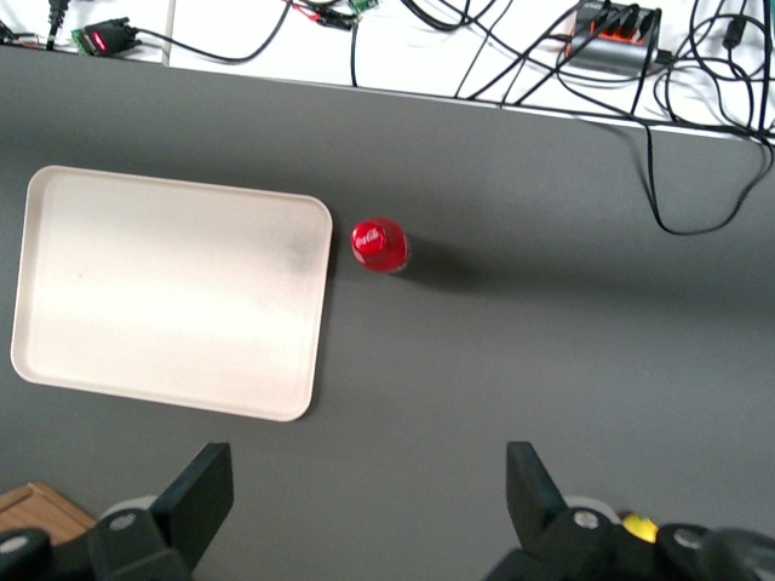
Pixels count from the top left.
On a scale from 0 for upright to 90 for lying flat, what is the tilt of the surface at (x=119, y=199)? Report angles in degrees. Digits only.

88

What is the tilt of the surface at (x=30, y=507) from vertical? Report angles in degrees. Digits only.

6

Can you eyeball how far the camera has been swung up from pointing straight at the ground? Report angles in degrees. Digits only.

4

